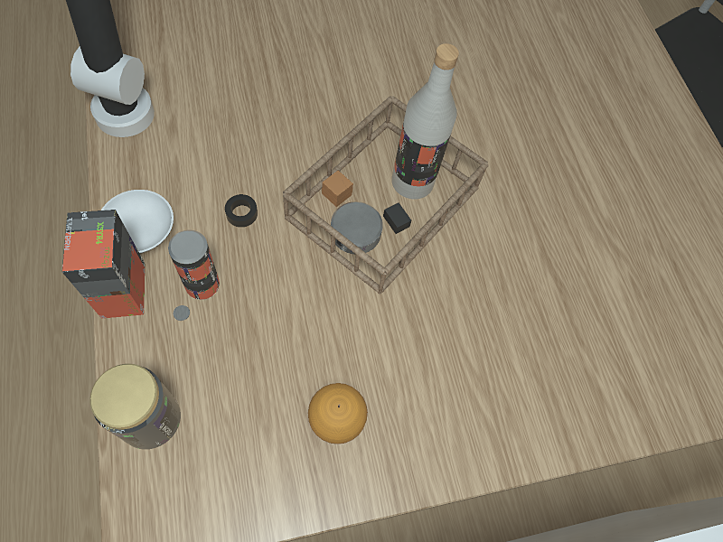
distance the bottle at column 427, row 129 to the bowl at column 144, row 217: 48.0 centimetres
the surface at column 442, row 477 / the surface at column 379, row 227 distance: 39.4 centimetres
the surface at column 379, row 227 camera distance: 98.4 centimetres
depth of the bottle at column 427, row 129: 88.7 centimetres
